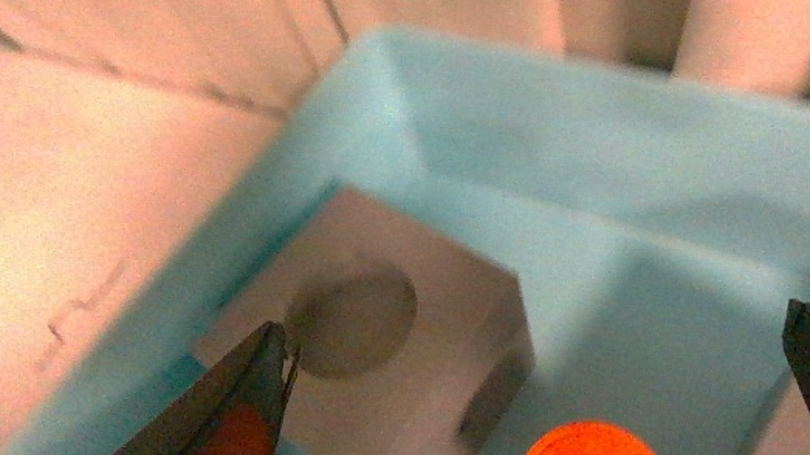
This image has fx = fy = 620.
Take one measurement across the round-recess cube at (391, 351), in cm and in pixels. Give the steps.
True size ~ 11.4 cm
Opposite edges: (271, 259), (492, 429)
Size in pixels = sqrt((492 - 271)**2 + (429 - 259)**2) = 279 px
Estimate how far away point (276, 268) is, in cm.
23.9
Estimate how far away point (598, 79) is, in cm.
25.2
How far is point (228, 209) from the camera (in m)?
0.24
